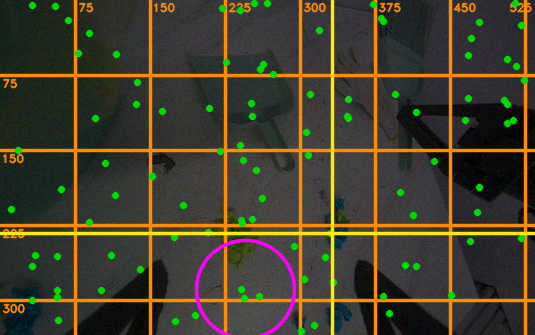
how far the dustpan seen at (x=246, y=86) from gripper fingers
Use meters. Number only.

0.278

